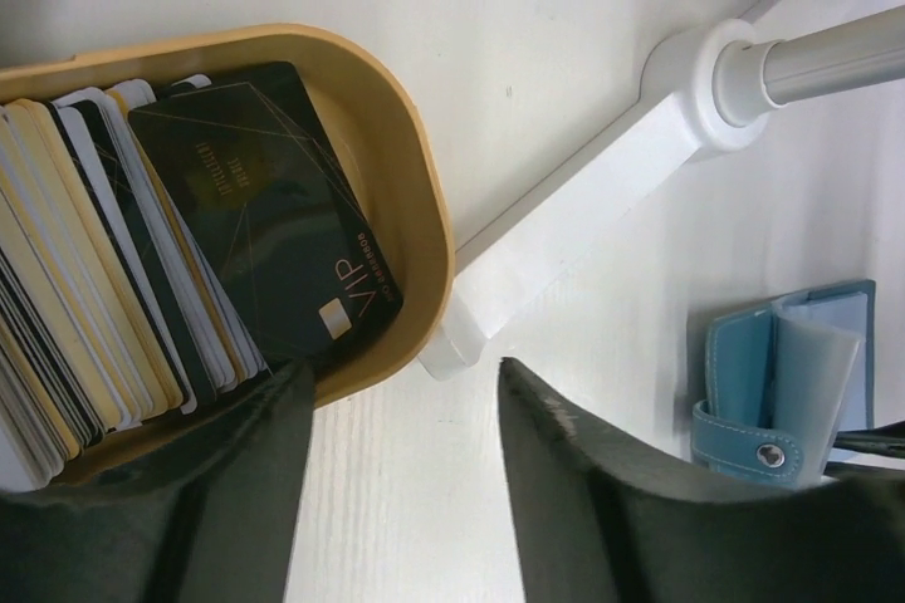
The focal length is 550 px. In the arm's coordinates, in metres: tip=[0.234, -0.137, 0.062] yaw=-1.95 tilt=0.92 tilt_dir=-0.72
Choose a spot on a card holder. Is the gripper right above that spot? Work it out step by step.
Card holder: pixel (788, 348)
Where the gripper would land: (385, 364)
Gap right in the picture ~ 0.225 m
Gap up in the picture ~ -0.011 m, ignoring height (the point only appears above the landing spot because of the viewpoint)
Picture right, in the arm's axes = (cos(yaw), sin(yaw)) = (cos(-1.95), sin(-1.95)) = (-0.370, -0.929)
Picture up, in the arm's axes = (-sin(yaw), cos(yaw)) = (0.929, -0.370)
Move = gap right * picture right + gap up * picture up = 0.225 * (-0.370, -0.929) + (-0.011) * (0.929, -0.370) = (-0.093, -0.205) m
Target = tip + move = (0.234, -0.137) + (-0.093, -0.205) = (0.141, -0.342) m
Distance to move = sqrt((-0.093)**2 + (-0.205)**2) = 0.225 m
Lined up (within 0.02 m)? 0.225 >= 0.02, so no
